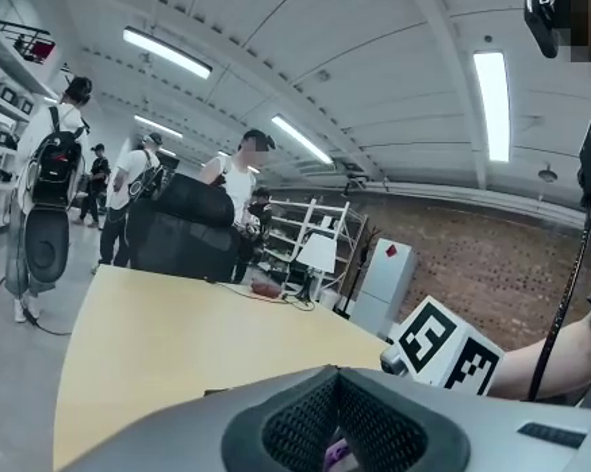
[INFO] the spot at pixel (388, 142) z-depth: 2.84 metres
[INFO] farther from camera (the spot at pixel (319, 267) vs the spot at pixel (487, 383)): the spot at pixel (319, 267)
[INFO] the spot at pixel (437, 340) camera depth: 0.12 metres
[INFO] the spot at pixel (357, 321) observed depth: 2.78 metres
